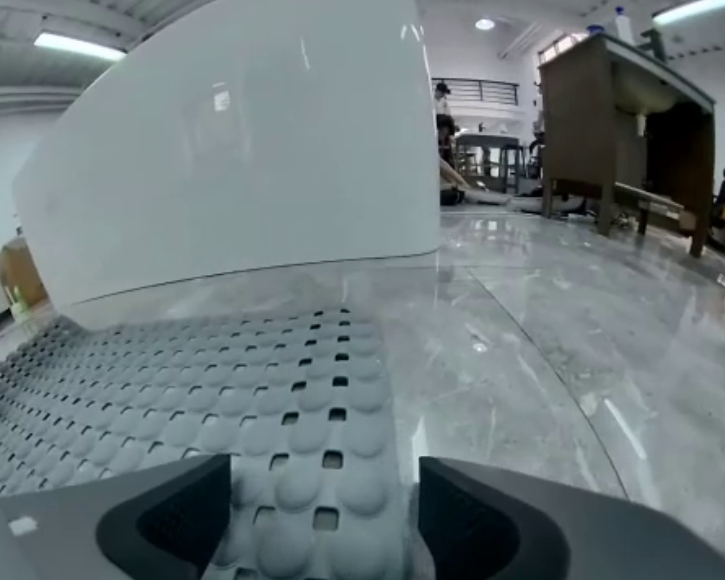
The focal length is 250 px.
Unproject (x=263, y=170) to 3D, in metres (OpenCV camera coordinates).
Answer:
(-0.162, -0.210, 0.390)

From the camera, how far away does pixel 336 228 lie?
42.6 centimetres

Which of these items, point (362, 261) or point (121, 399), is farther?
point (362, 261)

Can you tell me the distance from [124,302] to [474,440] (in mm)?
649

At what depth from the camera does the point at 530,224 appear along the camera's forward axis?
89.8 cm

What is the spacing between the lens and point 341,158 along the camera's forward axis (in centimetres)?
38.5

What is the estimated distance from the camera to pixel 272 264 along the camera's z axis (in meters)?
0.45

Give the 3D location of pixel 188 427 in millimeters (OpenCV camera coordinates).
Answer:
(-87, 68, 93)

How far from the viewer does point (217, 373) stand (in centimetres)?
12.3

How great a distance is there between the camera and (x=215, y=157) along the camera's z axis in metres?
0.38

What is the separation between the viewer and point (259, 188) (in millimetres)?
401

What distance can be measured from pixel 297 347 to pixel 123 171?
2.011ft

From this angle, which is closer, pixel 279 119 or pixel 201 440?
pixel 201 440

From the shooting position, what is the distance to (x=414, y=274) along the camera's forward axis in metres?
0.36

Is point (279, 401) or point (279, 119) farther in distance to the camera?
point (279, 119)

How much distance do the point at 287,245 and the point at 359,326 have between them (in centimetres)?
32.2

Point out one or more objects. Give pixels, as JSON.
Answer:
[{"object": "wooden table", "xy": [623, 109]}]

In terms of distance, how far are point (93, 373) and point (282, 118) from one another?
42.9 centimetres
